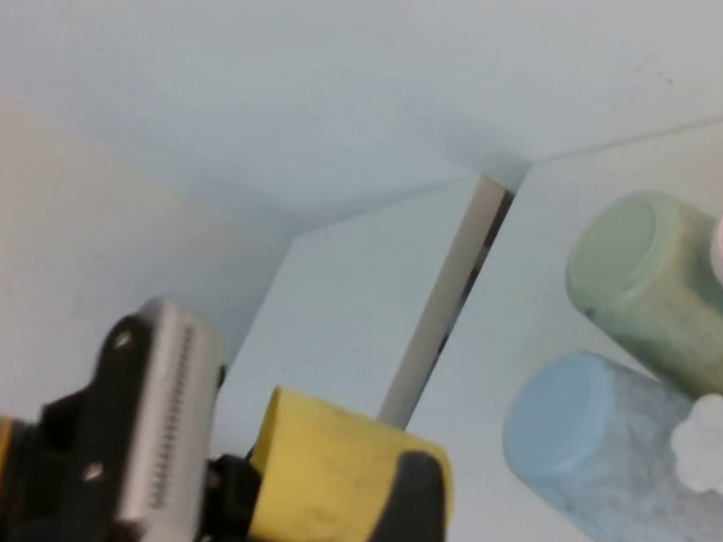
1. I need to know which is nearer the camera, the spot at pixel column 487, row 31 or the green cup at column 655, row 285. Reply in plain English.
The green cup at column 655, row 285 is in front.
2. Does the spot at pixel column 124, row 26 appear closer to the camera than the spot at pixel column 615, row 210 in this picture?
no
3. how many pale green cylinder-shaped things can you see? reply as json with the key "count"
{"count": 1}
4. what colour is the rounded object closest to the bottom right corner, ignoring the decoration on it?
it's a light blue.
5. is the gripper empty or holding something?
holding something
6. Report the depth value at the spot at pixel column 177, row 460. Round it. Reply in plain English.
About 10 inches from the camera.
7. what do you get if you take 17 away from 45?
45 minus 17 is 28.
